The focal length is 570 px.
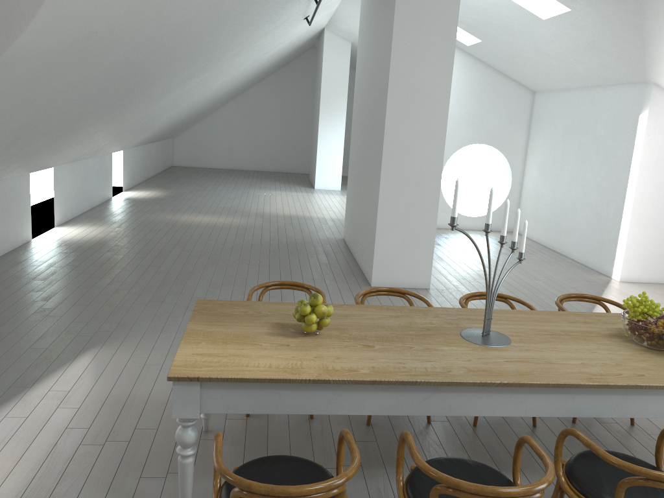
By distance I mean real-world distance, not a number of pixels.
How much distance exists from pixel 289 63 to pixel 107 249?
12552 millimetres

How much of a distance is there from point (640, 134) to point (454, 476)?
259 inches

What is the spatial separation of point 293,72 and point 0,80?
15721 millimetres

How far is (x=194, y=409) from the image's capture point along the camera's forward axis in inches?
96.2

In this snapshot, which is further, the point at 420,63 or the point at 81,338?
the point at 420,63

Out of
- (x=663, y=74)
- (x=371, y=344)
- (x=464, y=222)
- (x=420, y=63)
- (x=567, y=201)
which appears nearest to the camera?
(x=371, y=344)

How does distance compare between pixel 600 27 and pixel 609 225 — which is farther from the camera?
pixel 609 225

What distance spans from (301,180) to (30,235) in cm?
1014

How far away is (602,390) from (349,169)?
6.58m

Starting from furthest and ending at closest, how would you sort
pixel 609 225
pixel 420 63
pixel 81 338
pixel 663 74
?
pixel 609 225, pixel 663 74, pixel 420 63, pixel 81 338

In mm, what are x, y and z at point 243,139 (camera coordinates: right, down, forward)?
(-2919, -3056, 18957)

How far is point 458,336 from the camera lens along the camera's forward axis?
10.0 feet

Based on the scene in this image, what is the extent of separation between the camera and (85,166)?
32.7ft

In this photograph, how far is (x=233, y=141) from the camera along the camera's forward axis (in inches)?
746

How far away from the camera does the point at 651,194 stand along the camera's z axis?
755 cm

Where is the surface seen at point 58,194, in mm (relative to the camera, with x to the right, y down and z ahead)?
(-4141, -568, 8688)

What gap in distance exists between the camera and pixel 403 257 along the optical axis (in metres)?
6.68

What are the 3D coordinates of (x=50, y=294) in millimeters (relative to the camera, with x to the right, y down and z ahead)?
(-2772, 619, 5655)

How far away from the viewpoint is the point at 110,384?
12.9 feet

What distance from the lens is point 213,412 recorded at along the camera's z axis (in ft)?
8.11

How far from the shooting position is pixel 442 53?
246 inches

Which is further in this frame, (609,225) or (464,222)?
(464,222)

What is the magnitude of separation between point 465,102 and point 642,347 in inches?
312
